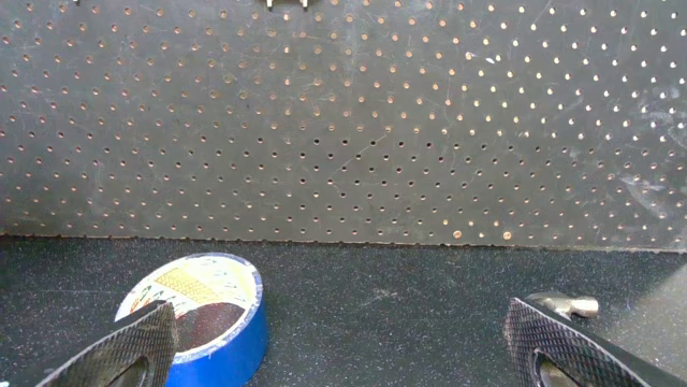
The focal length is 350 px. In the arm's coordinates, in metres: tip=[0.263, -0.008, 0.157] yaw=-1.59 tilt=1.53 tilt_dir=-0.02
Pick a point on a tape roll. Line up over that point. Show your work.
Tape roll: pixel (199, 316)
Spot straight below the gripper: below the picture
Offset right in the picture ≈ -0.109 m
Offset up in the picture ≈ 0.117 m
Picture right, in the arm's axes = (cos(yaw), sin(yaw)) = (cos(-1.59), sin(-1.59)) = (-0.019, -1.000)
Picture up, in the arm's axes = (-sin(yaw), cos(yaw)) = (1.000, -0.019)
Move = offset right * picture right + offset up * picture up = -0.109 * (-0.019, -1.000) + 0.117 * (1.000, -0.019) = (0.119, 0.107) m
Target = tip + move = (0.263, -0.008) + (0.119, 0.107) = (0.382, 0.099) m
Distance to move = sqrt(0.119^2 + 0.107^2) = 0.160 m
Lined up before the move (within 0.02 m)? 0.160 >= 0.02, so no
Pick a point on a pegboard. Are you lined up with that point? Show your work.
Pegboard: pixel (344, 128)
Spot straight below the gripper: below the picture
Offset right in the picture ≈ -0.001 m
Offset up in the picture ≈ 0.230 m
Picture right, in the arm's axes = (cos(yaw), sin(yaw)) = (cos(-1.59), sin(-1.59)) = (-0.019, -1.000)
Picture up, in the arm's axes = (-sin(yaw), cos(yaw)) = (1.000, -0.019)
Move = offset right * picture right + offset up * picture up = -0.001 * (-0.019, -1.000) + 0.230 * (1.000, -0.019) = (0.230, -0.003) m
Target = tip + move = (0.263, -0.008) + (0.230, -0.003) = (0.493, -0.011) m
Distance to move = sqrt(0.230^2 + (-0.003)^2) = 0.230 m
Lined up (within 0.02 m)? 0.230 >= 0.02, so no
